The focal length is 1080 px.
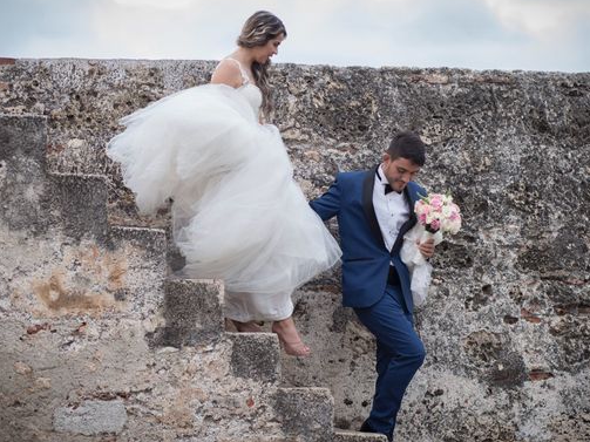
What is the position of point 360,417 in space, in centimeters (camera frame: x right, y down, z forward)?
(40, 120, 656)

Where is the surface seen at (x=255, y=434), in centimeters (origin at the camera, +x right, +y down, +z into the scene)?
(-21, 110, 556)

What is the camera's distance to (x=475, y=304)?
672cm

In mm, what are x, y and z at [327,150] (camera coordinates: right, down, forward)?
(202, -433, 6628)

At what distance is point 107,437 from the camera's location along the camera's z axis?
5.43m

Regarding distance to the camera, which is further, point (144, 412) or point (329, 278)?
point (329, 278)

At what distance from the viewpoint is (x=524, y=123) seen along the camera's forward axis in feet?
22.8

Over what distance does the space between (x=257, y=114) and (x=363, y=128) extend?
3.01 feet

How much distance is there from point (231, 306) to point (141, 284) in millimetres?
623

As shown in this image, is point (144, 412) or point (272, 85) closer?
point (144, 412)

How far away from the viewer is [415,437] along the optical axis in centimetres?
660

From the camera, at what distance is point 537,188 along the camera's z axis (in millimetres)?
6913

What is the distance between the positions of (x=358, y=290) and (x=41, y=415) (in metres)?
1.85

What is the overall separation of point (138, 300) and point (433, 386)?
2.12 metres

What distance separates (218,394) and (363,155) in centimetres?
191

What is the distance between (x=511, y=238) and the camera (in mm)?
6824

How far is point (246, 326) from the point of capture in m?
5.95

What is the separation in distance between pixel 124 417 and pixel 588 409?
308 cm

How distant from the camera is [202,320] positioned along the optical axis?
549 centimetres

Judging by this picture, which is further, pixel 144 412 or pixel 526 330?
pixel 526 330

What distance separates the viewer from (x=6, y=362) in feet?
17.4
